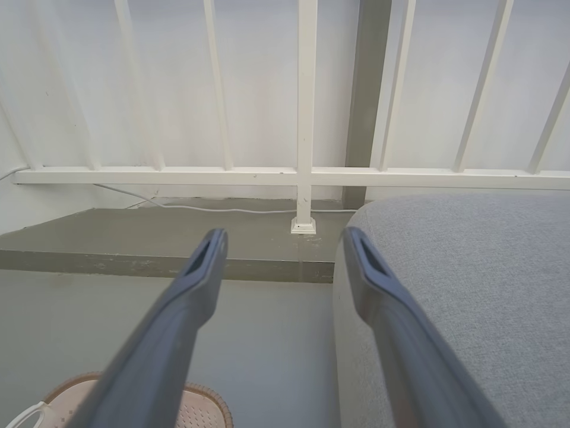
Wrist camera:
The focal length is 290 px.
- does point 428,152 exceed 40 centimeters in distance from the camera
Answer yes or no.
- Yes
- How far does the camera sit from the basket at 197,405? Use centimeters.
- The depth is 40.7 centimeters.
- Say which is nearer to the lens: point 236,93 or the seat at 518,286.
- the seat at 518,286
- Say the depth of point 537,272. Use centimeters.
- About 29.3 centimeters.
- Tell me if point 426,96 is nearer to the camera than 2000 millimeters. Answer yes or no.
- Yes
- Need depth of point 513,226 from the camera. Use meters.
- Roughly 0.359 meters from the viewpoint.
